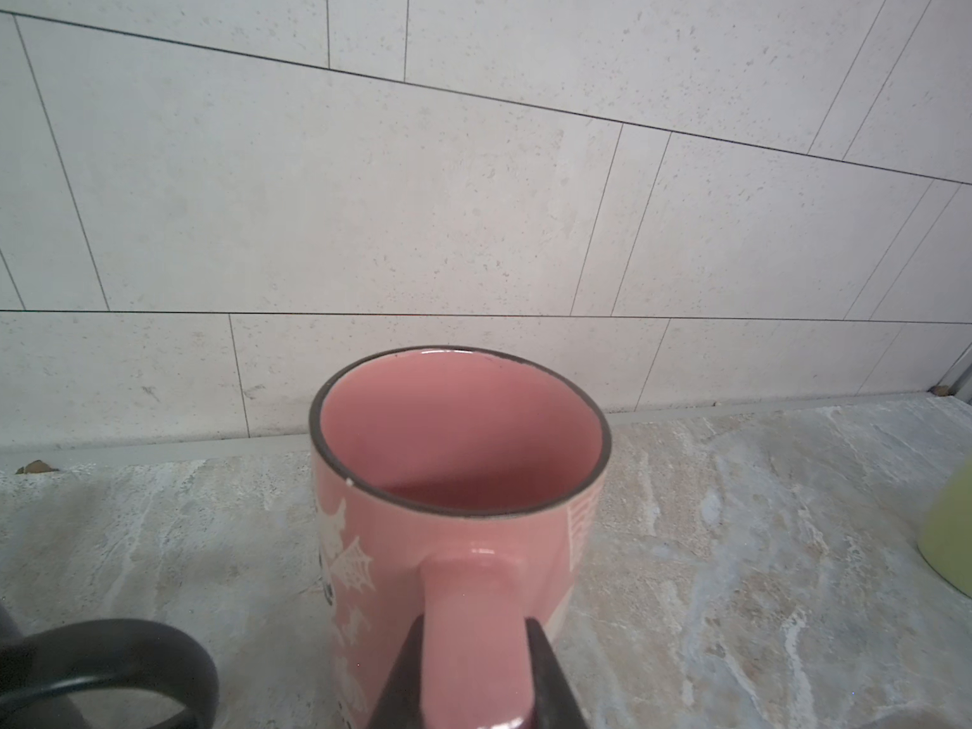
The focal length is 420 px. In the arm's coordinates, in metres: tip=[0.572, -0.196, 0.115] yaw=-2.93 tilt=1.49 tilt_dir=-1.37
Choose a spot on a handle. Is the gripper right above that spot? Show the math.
Handle: pixel (477, 688)
Spot straight below the gripper: below the image
Error right in the image ≈ -0.002 m
Error up in the image ≈ -0.025 m (measured in the arm's xy plane; from this camera angle, the point appears above the landing spot)
Image right, in the arm's axes = (cos(yaw), sin(yaw)) = (cos(-2.93), sin(-2.93)) = (-0.978, -0.210)
Image up, in the arm's axes = (-sin(yaw), cos(yaw)) = (0.210, -0.978)
Move = error right × image right + error up × image up = -0.002 × (-0.978, -0.210) + (-0.025) × (0.210, -0.978) = (-0.003, 0.025) m
Goal = tip + move = (0.572, -0.196) + (-0.003, 0.025) = (0.569, -0.171) m
Distance to move = √((-0.003)² + 0.025²) = 0.025 m
Lined up (within 0.02 m)? 0.025 ≥ 0.02, so no
